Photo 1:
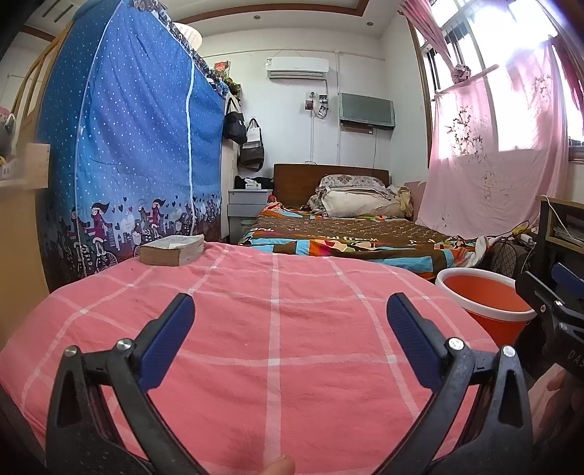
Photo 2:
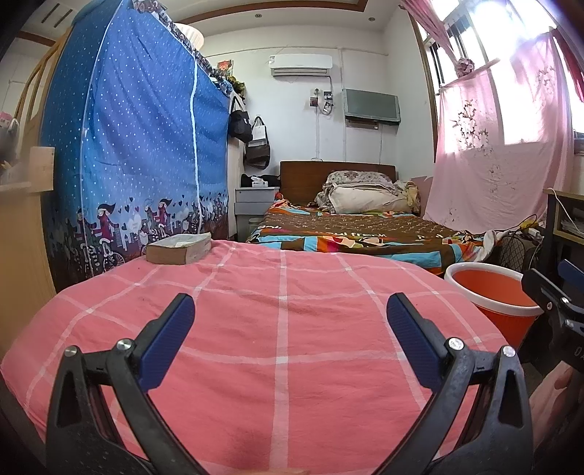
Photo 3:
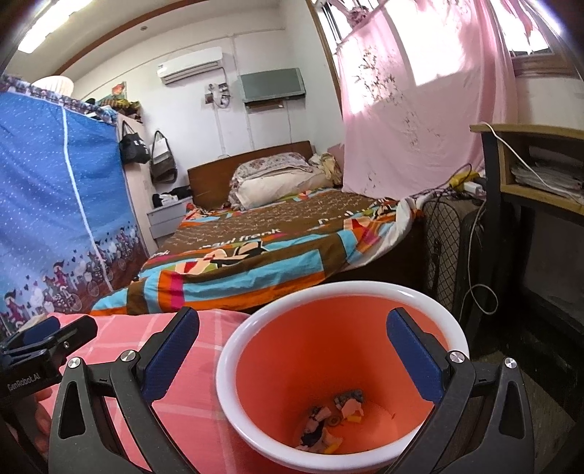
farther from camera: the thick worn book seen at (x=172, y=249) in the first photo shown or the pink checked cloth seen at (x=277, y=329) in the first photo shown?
The thick worn book
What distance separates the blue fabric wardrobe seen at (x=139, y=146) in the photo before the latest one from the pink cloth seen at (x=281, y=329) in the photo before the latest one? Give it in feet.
2.9 feet
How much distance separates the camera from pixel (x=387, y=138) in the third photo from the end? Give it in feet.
8.2 feet
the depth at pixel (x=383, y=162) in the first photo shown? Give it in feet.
8.4 feet
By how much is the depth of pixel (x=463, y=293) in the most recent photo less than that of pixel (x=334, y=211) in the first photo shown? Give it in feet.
5.0 feet
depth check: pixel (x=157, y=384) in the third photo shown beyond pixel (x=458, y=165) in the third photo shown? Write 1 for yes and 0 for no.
0
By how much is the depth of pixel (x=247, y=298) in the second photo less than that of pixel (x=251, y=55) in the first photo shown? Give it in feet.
6.9 feet
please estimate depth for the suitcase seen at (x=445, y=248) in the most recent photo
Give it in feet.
1.8 feet
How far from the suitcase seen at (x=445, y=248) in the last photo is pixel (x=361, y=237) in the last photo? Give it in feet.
0.9 feet
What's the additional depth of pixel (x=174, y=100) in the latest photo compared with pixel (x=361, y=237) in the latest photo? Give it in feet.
4.5 feet
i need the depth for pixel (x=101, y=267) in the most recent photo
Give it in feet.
3.2 feet
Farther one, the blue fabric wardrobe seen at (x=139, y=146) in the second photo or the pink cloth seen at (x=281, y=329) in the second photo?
The blue fabric wardrobe
